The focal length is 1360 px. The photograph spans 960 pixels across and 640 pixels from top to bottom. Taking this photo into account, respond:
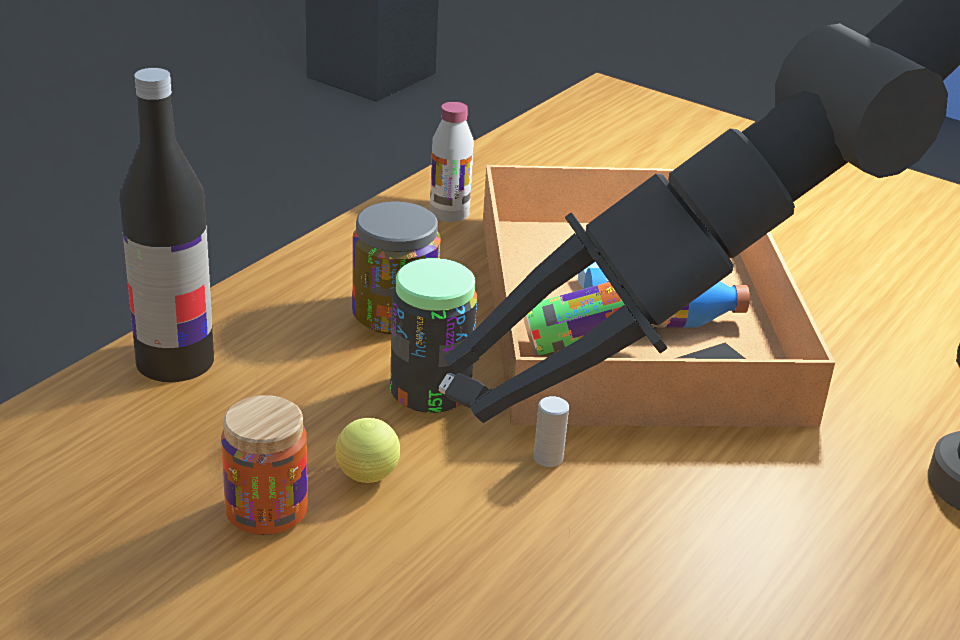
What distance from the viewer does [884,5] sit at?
4409mm

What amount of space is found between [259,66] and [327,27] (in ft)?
0.900

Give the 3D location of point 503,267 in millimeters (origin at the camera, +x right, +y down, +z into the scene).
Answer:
(24, -53, 1382)

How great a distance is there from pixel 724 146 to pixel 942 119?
13.2 centimetres

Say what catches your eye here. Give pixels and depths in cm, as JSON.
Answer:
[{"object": "jar", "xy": [429, 330], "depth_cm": 123.5}]

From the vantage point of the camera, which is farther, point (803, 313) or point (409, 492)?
point (803, 313)

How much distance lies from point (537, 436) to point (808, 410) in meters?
0.273

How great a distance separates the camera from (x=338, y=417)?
1279 mm

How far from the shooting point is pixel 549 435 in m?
1.212

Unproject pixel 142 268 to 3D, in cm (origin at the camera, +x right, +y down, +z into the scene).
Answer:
(-31.0, -4.7, 124.6)

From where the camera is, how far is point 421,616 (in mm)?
1067

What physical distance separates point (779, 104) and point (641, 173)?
29.77 inches

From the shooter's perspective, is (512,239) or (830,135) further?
(512,239)

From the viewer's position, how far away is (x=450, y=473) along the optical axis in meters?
1.218

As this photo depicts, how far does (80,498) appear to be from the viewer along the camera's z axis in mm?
1162

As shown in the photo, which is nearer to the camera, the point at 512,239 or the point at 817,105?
the point at 817,105

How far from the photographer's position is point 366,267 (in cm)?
136.5

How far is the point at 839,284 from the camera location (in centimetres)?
154.0
